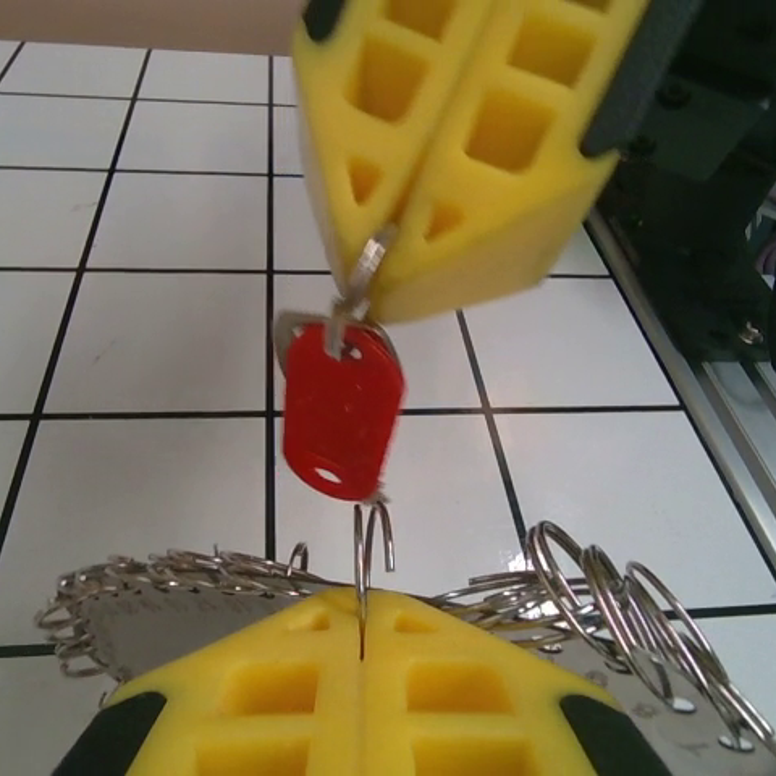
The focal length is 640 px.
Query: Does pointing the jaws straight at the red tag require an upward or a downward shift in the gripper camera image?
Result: up
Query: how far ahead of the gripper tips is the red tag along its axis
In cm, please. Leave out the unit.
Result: 1.8
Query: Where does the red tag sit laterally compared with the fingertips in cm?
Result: 0.3 to the left
